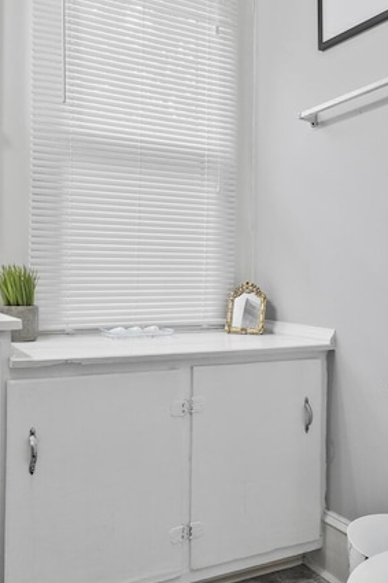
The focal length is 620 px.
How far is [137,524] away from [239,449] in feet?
1.24

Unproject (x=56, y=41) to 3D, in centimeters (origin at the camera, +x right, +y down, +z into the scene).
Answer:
(-48, -87, 213)

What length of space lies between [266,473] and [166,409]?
0.42m

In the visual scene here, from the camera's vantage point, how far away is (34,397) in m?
1.61

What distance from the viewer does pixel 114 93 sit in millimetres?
2239

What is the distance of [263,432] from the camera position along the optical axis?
195 cm

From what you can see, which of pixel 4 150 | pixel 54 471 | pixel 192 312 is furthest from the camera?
pixel 192 312

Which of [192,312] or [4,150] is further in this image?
[192,312]

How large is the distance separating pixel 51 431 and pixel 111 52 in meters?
1.37

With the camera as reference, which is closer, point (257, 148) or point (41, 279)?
point (41, 279)

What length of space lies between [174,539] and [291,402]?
552 millimetres

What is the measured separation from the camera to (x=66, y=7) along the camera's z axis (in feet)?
7.04

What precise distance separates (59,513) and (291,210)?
1319 millimetres

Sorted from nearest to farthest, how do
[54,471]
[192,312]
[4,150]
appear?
[54,471]
[4,150]
[192,312]

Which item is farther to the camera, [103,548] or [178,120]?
[178,120]

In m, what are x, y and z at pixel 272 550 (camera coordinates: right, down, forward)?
(0.25, 0.82, 1.98)

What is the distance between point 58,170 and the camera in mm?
2143

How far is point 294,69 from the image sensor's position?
228 centimetres

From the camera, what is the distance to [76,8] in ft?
7.10

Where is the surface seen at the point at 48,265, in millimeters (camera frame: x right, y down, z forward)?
(-505, -91, 2130)

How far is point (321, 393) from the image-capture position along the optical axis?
81.7 inches

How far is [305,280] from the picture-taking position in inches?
87.8

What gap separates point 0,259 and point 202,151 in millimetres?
896
